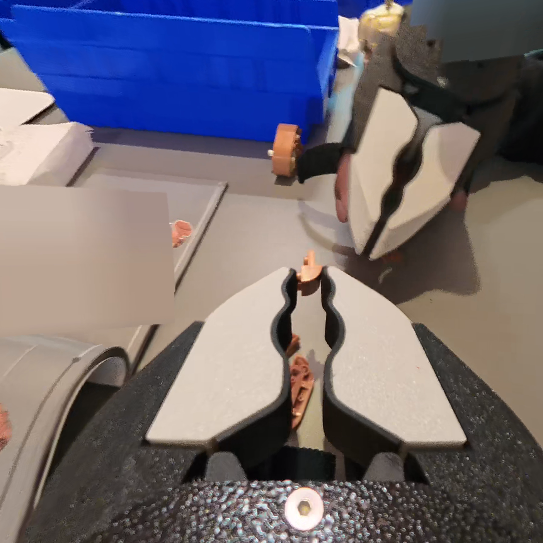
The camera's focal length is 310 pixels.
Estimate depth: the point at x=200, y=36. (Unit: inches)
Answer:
11.0
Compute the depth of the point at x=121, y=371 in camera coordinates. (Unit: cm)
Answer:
18.3
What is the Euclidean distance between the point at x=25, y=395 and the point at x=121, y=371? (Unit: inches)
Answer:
1.7
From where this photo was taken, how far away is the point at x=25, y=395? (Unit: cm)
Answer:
14.8
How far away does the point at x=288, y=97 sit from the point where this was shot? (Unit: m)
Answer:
0.304
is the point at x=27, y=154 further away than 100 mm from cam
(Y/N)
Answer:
Y
